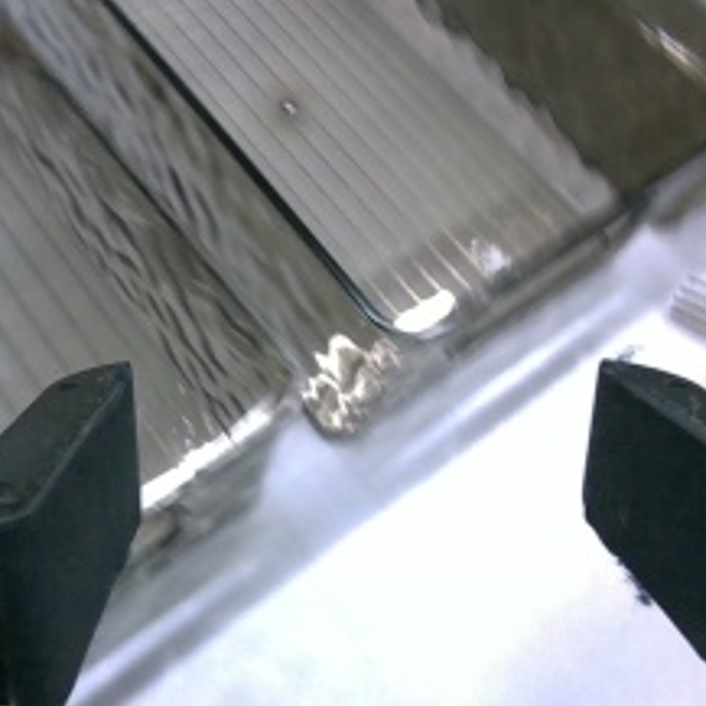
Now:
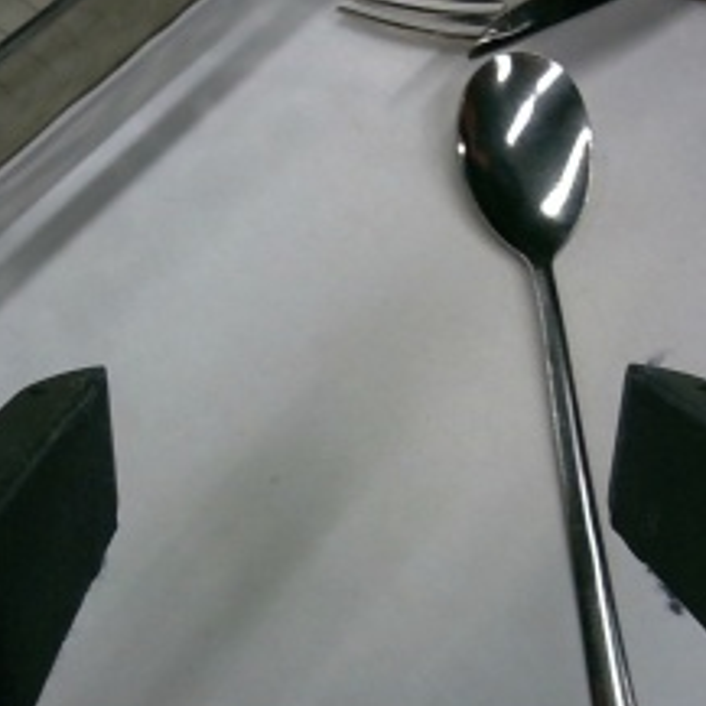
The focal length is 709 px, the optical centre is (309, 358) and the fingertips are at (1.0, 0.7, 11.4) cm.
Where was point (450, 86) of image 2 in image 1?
out of view
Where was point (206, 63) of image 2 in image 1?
[581, 325]
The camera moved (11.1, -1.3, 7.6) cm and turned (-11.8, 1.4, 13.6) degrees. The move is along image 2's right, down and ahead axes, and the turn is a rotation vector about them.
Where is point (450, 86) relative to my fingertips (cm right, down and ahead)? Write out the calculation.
Match in image 1: out of view, so can't triangulate
Estimated depth ≈ 18.7 cm
Right of the camera = (x − centre x) × depth ÷ focal length = (450 − 309) × 18.7 ÷ 709 = 3.7 cm
Down from the camera = (y − centre y) × depth ÷ focal length = (86 − 358) × 18.7 ÷ 709 = -7.2 cm
From the fingertips = (right, down, depth) − fingertips = (3.7, -7.2, 18.7) − (1.0, 0.7, 11.4) = (2.7, -7.9, 7.3) cm
Would closing now pinch that exact spot? no
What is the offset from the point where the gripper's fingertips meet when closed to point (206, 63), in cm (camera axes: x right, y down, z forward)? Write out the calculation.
Match in image 1: (581, 325)
Lens distortion: small
Without the rotation = (581, 325) rotated by (11.8, -1.4, -13.6) degrees = (539, 113)
Parallax in x = 539 − 206 = 333 px
Pixels from centre = 539 − 309 = 230 px
Depth = (focal length × move right − pixels from centre × move ahead) ÷ parallax = (709 × 11.1 − 230 × 7.6) ÷ 333 = (7869.9 − 1748) ÷ 333 = 6121.9 ÷ 333 = 18.4 cm
Right of the camera = (x − centre x) × depth ÷ focal length = (206 − 309) × 18.4 ÷ 709 = -2.7 cm
Down from the camera = (y − centre y) × depth ÷ focal length = (63 − 358) × 18.4 ÷ 709 = -7.7 cm
From the fingertips = (right, down, depth) − fingertips = (-2.7, -7.7, 18.4) − (1.0, 0.7, 11.4) = (-3.7, -8.4, 7.0) cm
Would closing now pinch that exact spot? no
